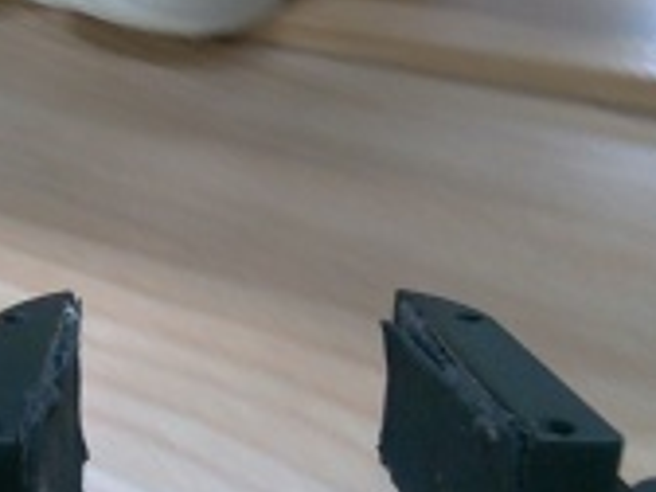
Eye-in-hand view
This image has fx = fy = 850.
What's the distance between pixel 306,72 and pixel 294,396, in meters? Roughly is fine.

0.12

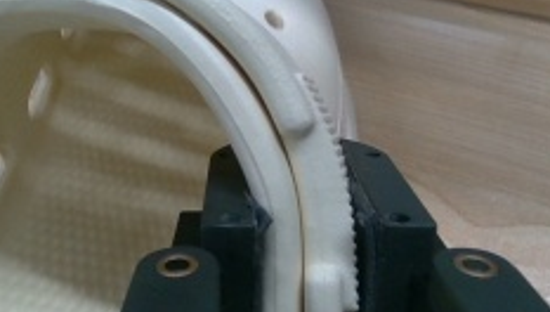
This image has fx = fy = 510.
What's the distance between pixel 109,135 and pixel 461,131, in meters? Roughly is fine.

0.13

